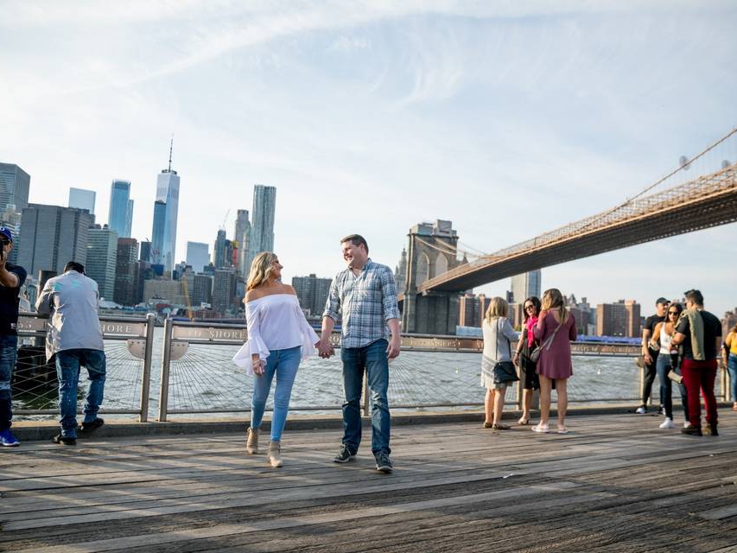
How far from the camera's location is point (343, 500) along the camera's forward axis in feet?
9.77

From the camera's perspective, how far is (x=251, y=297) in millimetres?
4026

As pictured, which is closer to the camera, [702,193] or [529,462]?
[529,462]

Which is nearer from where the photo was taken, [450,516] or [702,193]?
[450,516]

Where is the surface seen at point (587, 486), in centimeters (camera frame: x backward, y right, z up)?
(-347, 130, -125)

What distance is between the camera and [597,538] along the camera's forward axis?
8.29 feet

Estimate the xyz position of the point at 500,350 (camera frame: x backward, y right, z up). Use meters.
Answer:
(-5.82, 1.32, -0.74)

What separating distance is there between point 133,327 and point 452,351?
361 centimetres

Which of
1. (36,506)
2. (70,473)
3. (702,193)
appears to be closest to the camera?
(36,506)

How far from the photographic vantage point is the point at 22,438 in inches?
172

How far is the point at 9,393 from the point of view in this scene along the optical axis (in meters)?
4.25

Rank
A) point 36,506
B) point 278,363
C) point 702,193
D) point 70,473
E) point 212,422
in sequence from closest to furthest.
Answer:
1. point 36,506
2. point 70,473
3. point 278,363
4. point 212,422
5. point 702,193

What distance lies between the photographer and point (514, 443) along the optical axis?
16.2 feet

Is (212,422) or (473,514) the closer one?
(473,514)

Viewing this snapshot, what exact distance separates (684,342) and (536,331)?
1.41 meters

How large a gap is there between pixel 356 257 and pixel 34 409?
3285mm

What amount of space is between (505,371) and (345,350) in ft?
7.43

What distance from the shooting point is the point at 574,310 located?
7712 cm

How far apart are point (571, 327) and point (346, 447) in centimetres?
308

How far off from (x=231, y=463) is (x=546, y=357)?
3432 millimetres

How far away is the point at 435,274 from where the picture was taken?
60.9 meters

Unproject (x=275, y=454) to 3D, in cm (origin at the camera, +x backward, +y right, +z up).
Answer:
(-376, -60, -115)

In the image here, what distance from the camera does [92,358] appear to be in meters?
4.66
